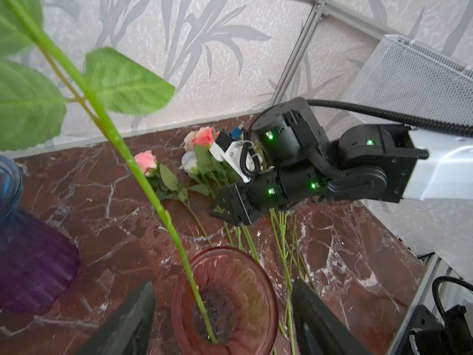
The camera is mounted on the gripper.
Is the purple vase less than 0.1 m from where the fingers end? Nope
